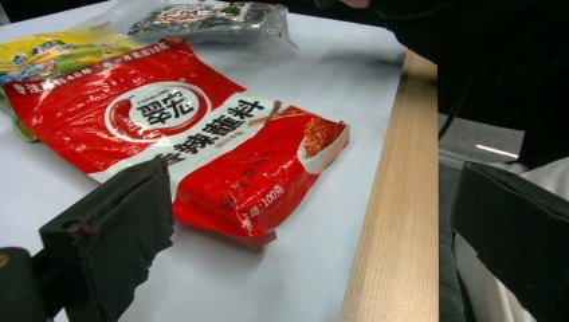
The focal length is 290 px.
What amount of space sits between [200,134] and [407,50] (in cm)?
33.1

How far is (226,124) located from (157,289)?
0.415 ft

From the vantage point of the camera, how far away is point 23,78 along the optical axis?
0.769 feet

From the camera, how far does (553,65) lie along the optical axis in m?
0.287

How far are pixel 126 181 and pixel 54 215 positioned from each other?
137mm

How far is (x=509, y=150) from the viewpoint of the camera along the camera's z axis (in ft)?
4.407

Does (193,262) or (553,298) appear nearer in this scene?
(553,298)

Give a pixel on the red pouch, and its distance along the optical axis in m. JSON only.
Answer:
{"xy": [181, 134], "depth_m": 0.215}

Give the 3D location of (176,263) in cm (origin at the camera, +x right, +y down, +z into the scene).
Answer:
(-5.5, 5.2, 14.8)

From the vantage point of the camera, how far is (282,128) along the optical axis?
0.205 m

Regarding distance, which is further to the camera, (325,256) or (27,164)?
(27,164)

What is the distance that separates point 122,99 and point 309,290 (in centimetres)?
20.0

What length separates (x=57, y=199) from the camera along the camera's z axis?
0.173m

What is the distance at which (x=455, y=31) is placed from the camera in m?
0.284

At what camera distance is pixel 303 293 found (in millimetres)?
141

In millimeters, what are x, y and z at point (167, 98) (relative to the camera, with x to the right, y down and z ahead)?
(-99, -53, 244)

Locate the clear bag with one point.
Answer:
[207,23]

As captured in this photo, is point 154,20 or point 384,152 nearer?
point 384,152

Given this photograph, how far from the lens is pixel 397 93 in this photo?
34.1cm
